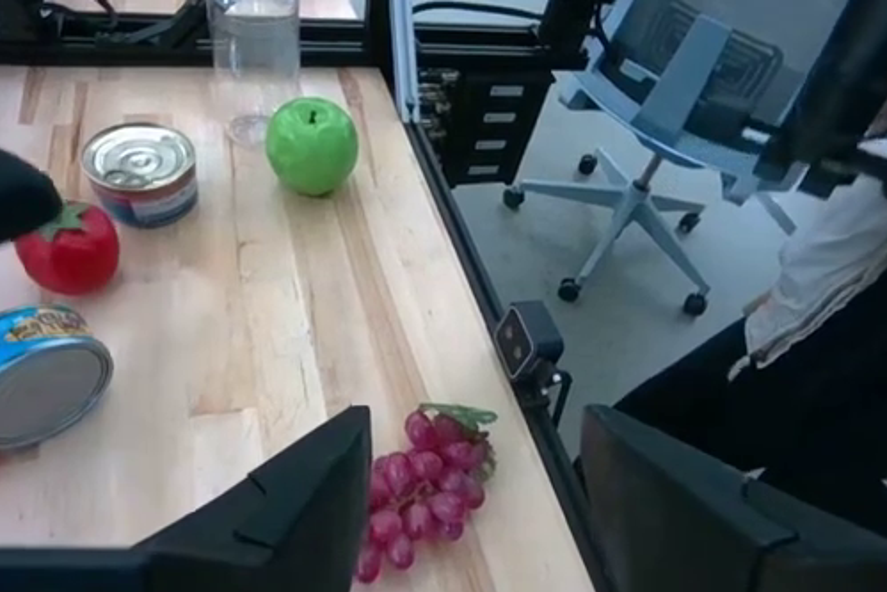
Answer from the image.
From the camera's view, which side of the apple should you push, left or right, to slide it toward the tomato seen at (71, 249)?
Answer:
right
If the tomato seen at (71, 249) and the apple swapped places, would the tomato seen at (71, 249) end up farther left in the picture?
Answer:
no
